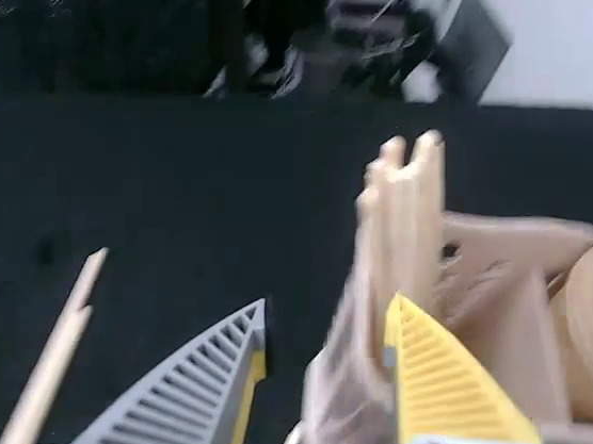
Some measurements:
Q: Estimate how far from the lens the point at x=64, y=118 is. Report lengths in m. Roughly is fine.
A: About 0.38 m from the camera.
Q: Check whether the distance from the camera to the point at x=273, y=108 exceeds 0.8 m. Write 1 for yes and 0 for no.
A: 0
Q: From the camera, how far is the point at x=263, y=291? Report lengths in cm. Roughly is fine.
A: It's about 32 cm away.
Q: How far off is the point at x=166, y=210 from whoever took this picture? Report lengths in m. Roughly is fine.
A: About 0.35 m.
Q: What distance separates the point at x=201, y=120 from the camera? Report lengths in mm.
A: Around 402 mm.
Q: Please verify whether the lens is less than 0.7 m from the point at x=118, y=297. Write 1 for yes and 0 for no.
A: 1
